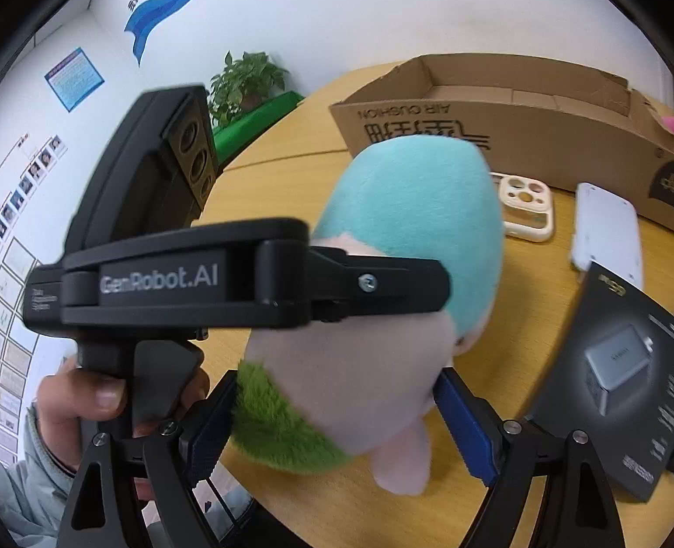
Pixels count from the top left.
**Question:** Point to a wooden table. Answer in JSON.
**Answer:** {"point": [339, 510]}

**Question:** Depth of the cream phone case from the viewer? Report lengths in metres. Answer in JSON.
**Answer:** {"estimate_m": 0.18}

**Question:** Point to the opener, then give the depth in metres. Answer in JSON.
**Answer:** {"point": null, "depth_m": null}

